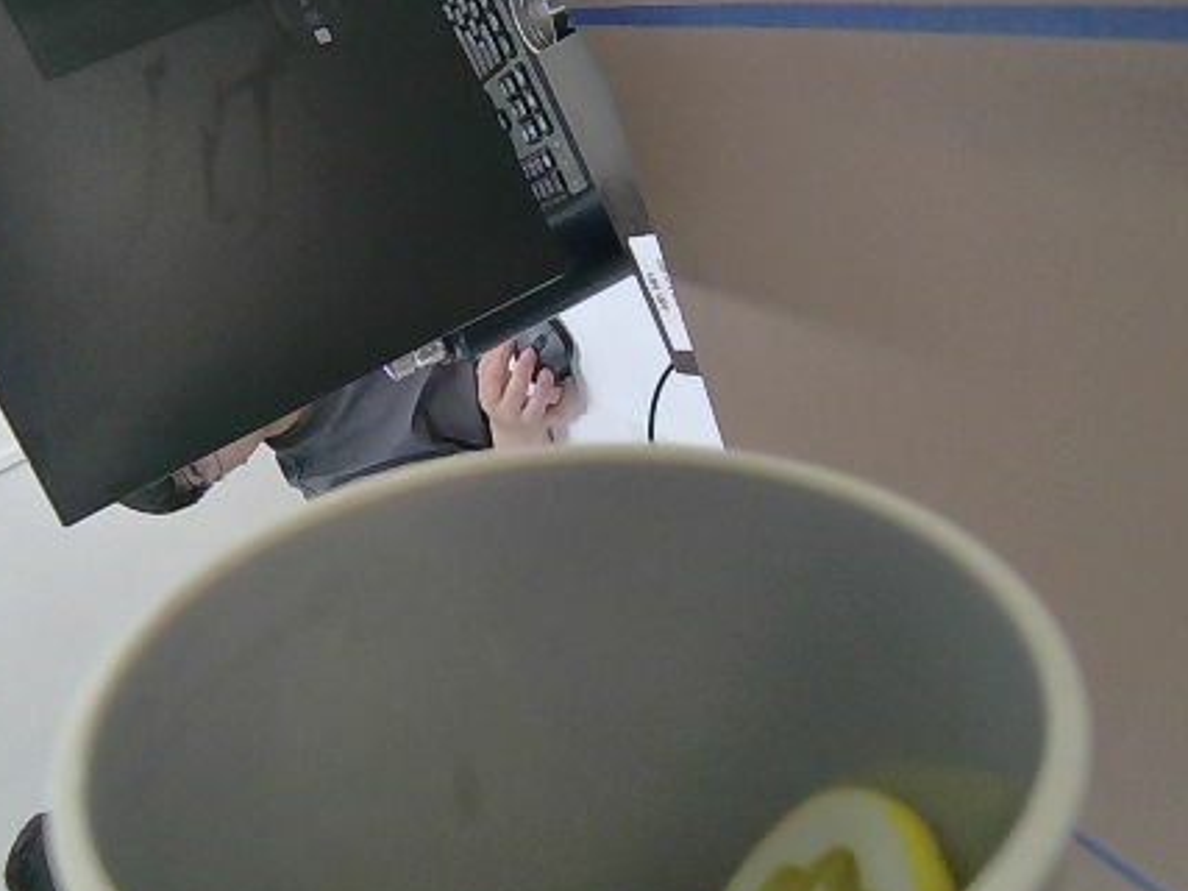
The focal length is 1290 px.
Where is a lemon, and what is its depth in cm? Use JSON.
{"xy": [847, 875], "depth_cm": 12.2}
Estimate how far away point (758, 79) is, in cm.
53.9
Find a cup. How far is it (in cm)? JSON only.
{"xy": [415, 792], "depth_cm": 14.3}
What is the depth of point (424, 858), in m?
0.144
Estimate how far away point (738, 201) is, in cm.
60.3
